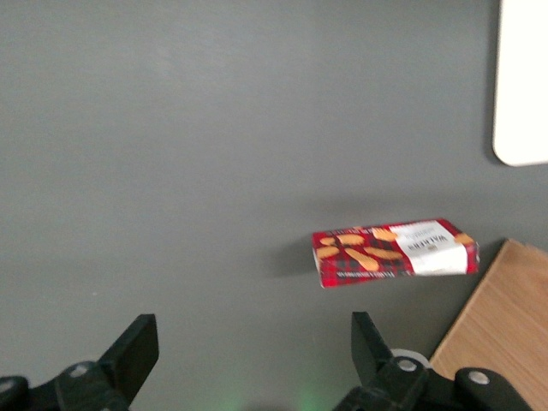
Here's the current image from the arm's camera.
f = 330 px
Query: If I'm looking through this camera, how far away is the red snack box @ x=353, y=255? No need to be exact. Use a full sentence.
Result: The red snack box @ x=353, y=255 lies at roughly 45 centimeters from the camera.
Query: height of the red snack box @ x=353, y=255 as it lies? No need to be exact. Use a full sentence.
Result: The red snack box @ x=353, y=255 stands 11 centimeters high.
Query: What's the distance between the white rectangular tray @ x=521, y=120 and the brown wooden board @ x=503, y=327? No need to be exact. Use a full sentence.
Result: The actual distance between the white rectangular tray @ x=521, y=120 and the brown wooden board @ x=503, y=327 is close to 30 centimeters.
